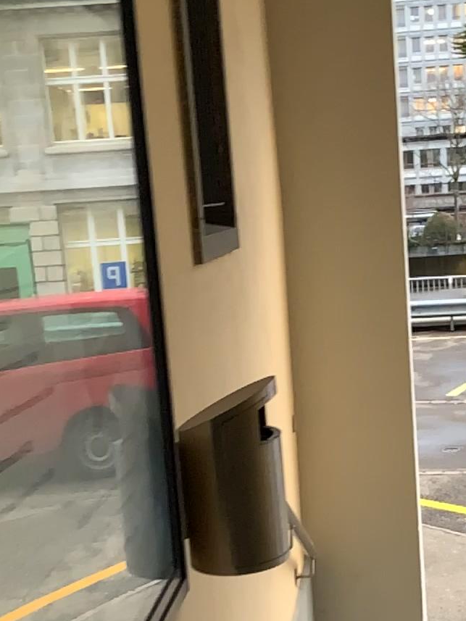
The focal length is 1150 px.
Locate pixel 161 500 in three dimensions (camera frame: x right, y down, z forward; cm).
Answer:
(-11, 30, 182)

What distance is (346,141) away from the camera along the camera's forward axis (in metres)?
4.34

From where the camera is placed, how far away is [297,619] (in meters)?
3.56

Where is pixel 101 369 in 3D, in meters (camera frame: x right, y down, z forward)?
(-0.17, 0.08, 1.50)

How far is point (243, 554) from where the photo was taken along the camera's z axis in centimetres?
203

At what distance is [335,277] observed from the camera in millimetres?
4392

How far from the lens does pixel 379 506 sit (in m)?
4.51

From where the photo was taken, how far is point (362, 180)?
14.2 ft

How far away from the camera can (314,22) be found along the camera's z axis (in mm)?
4329

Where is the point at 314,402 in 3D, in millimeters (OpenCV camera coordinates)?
(312, 354, 4419)

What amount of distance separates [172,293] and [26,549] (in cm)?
113

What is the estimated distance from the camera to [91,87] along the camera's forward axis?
60.2 inches

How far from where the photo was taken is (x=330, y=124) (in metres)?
4.34
